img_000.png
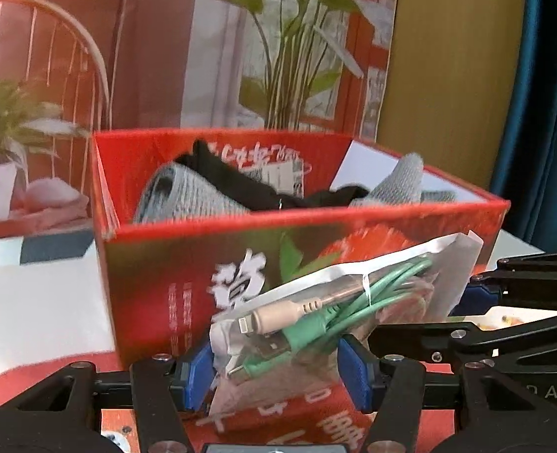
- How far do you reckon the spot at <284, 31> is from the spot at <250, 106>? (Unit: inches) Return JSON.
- {"value_in": 5.3}
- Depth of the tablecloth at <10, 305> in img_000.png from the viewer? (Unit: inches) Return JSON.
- {"value_in": 10.7}
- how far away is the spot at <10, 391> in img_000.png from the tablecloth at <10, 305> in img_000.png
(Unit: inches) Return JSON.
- {"value_in": 4.1}
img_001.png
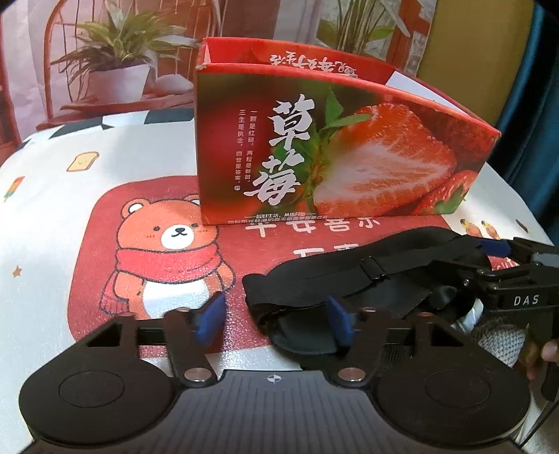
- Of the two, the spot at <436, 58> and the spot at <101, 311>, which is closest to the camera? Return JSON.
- {"value": "spot at <101, 311>"}
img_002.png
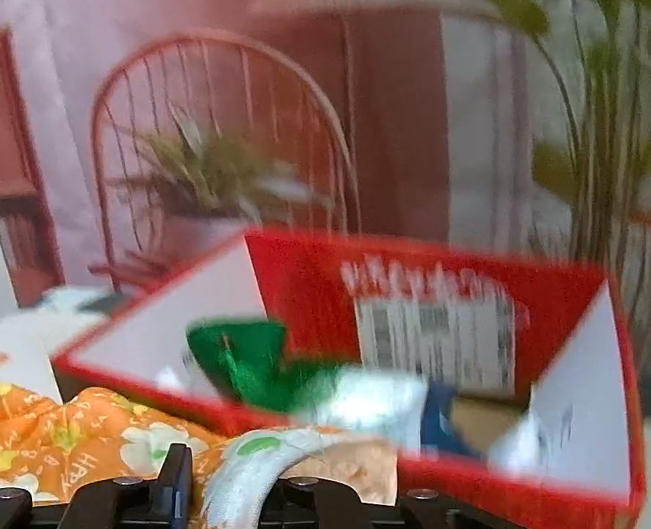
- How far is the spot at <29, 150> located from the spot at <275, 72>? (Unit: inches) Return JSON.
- {"value_in": 19.4}
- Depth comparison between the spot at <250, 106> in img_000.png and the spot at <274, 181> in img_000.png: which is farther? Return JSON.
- {"value": "spot at <250, 106> in img_000.png"}
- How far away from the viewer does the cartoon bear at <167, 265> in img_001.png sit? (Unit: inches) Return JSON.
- {"value_in": 6.9}
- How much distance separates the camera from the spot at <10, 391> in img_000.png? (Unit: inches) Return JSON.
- {"value_in": 7.6}
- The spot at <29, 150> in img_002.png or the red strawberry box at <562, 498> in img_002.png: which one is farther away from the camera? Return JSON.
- {"value": "spot at <29, 150> in img_002.png"}
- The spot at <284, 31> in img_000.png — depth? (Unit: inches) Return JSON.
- {"value_in": 21.3}
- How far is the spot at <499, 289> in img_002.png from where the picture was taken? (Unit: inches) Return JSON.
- {"value_in": 15.6}
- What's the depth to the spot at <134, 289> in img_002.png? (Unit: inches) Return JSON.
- {"value_in": 34.0}
